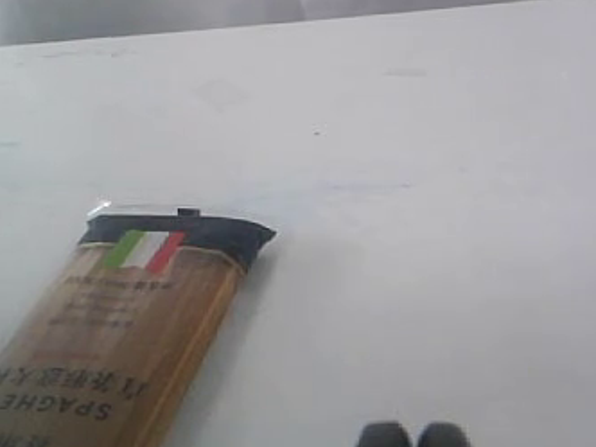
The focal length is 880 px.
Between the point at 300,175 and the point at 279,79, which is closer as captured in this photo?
the point at 300,175

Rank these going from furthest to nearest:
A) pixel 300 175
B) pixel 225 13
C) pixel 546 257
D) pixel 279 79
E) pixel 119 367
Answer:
pixel 225 13
pixel 279 79
pixel 300 175
pixel 546 257
pixel 119 367

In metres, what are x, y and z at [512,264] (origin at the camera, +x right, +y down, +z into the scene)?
(0.105, 0.020, 0.424)

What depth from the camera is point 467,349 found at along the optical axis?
1.241ft

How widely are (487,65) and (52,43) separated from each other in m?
0.343

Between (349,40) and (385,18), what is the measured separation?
47 mm

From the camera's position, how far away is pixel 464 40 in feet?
2.156

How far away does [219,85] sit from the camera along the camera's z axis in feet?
2.085

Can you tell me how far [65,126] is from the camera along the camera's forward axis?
0.605 metres

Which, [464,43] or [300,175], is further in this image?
[464,43]

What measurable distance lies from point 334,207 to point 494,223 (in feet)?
0.290

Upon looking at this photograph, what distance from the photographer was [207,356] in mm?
395

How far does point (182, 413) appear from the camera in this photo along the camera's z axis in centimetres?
36.7

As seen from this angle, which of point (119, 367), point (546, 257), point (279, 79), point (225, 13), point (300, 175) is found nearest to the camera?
point (119, 367)

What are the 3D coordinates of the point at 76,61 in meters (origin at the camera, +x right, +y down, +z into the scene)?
(-0.164, -0.121, 0.696)

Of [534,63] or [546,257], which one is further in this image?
[534,63]

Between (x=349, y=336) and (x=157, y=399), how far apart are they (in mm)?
92

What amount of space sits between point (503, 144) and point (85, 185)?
247 millimetres

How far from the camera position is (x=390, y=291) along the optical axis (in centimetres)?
41.8

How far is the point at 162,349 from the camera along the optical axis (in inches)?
14.31

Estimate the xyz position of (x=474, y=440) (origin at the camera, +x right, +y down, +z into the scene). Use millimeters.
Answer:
(68, 84, 335)

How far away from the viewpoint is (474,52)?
63.7 cm

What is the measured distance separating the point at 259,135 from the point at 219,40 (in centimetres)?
16.8
